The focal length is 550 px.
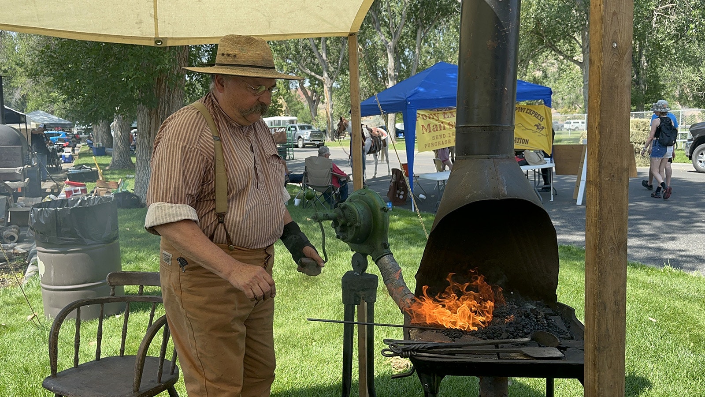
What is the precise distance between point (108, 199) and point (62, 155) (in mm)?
21418

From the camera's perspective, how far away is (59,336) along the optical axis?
459 centimetres

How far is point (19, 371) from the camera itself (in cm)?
386

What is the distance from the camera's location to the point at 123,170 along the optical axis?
62.7ft

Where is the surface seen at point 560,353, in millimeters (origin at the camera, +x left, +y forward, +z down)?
(-840, 2209, 625)

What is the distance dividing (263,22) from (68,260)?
2.59 metres

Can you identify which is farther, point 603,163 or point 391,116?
point 391,116

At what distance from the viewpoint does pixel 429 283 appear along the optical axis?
9.91 ft

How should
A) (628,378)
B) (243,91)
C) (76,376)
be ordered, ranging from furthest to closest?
(628,378), (76,376), (243,91)

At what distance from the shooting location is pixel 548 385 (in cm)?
305

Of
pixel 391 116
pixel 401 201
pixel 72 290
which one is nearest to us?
pixel 72 290

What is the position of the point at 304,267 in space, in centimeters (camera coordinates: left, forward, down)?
(24, 270, 34)

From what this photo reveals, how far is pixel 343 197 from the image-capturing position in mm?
10719

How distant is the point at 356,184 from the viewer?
3582mm

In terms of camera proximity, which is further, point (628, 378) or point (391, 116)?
point (391, 116)

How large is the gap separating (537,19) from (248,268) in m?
30.9

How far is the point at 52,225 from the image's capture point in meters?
4.50

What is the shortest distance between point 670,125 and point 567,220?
11.0ft

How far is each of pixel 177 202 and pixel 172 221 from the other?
0.26ft

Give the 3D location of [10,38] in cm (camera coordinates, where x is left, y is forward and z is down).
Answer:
(1918, 3073, -897)

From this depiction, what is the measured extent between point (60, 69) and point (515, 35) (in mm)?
9284

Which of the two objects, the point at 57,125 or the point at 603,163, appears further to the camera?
the point at 57,125

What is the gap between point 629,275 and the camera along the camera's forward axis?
5.74m
